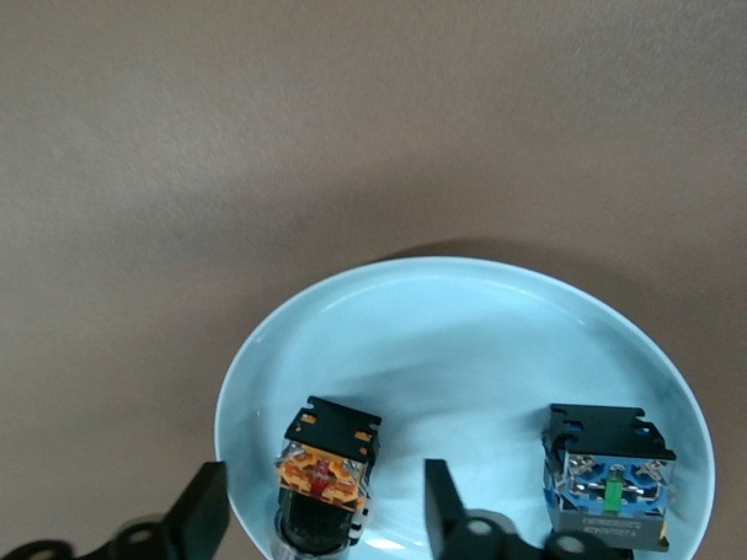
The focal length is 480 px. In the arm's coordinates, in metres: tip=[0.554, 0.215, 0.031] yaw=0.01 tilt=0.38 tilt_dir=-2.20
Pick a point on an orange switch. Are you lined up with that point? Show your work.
Orange switch: pixel (323, 488)
Going straight down, the gripper lands at: (337, 456)
Gap right in the image ≈ -0.005 m
Gap up in the image ≈ -0.013 m
Image right, in the arm's axes = (cos(yaw), sin(yaw)) = (cos(0.01), sin(0.01)) = (1.000, 0.010)
Image up, in the arm's axes = (-sin(yaw), cos(yaw)) = (-0.010, 1.000)
Move = gap right · image right + gap up · image up = -0.005 · (1.000, 0.010) + (-0.013) · (-0.010, 1.000) = (-0.005, -0.013) m
Target = tip + move = (0.554, 0.215) + (-0.005, -0.013) = (0.549, 0.202) m
Distance to move = √((-0.005)² + (-0.013)²) = 0.014 m
Lined up (within 0.02 m)? 0.014 < 0.02, so yes
